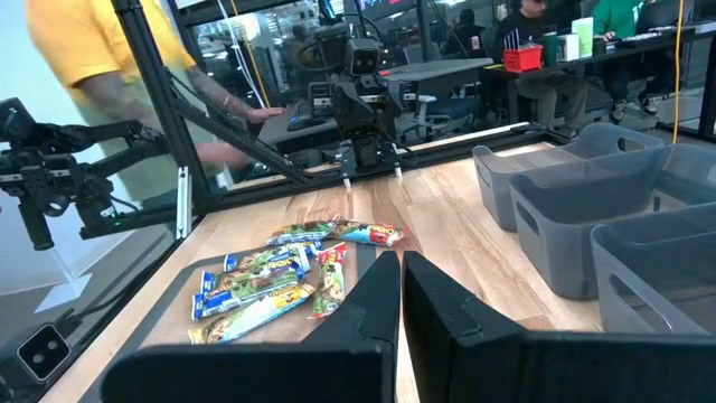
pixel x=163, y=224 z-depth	81 centimetres
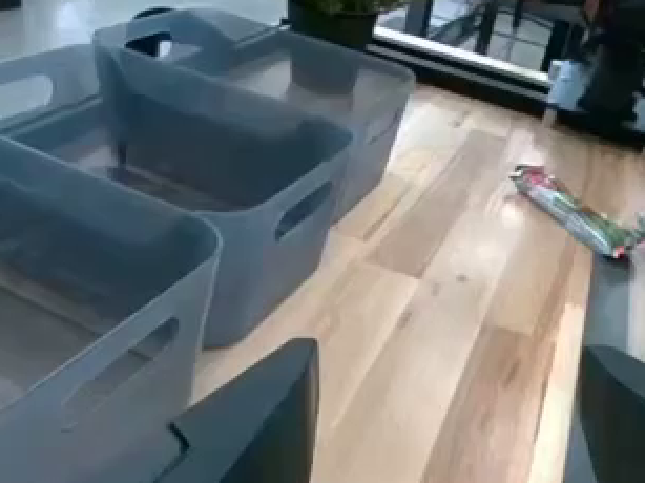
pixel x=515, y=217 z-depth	50 centimetres
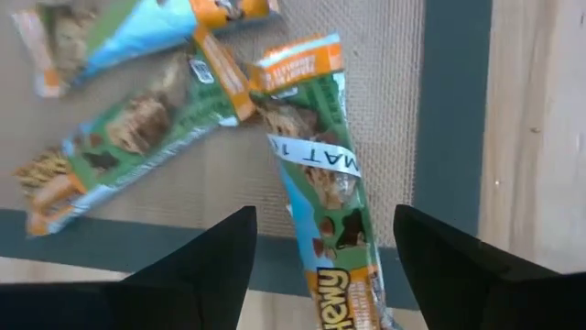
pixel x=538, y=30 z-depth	12 centimetres
